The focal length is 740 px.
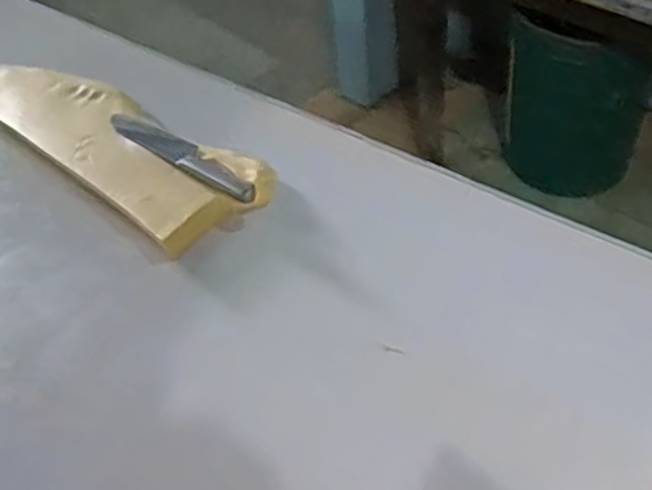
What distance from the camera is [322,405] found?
0.844 m

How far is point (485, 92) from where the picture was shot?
219.2cm

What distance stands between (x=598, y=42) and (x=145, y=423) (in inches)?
67.94

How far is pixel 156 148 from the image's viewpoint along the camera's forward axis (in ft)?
3.452

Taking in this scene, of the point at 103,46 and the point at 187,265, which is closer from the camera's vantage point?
the point at 187,265

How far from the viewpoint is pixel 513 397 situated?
2.961 ft

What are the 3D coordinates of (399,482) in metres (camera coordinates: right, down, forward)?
(0.084, 0.266, 0.847)

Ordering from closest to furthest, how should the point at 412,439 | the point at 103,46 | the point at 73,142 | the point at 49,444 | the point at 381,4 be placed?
the point at 49,444, the point at 412,439, the point at 73,142, the point at 103,46, the point at 381,4

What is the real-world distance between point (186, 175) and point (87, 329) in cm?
23.5

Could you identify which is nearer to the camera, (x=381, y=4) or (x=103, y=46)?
(x=103, y=46)

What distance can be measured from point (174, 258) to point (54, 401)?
0.211 m

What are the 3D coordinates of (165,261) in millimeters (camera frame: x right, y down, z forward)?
(-195, 19, 937)

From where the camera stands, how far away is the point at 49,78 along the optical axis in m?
1.213

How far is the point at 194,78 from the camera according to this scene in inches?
43.23

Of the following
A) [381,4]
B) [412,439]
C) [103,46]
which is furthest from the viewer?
[381,4]

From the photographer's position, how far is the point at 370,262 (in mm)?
915

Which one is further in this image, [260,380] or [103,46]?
[103,46]

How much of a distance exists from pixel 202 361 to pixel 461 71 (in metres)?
1.583

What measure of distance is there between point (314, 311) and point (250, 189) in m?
0.198

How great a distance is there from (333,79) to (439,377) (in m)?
1.840

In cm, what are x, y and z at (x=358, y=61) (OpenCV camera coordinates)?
(11.2, -62.5, 247.6)

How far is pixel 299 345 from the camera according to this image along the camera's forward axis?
86.3 cm

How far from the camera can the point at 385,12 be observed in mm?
2348
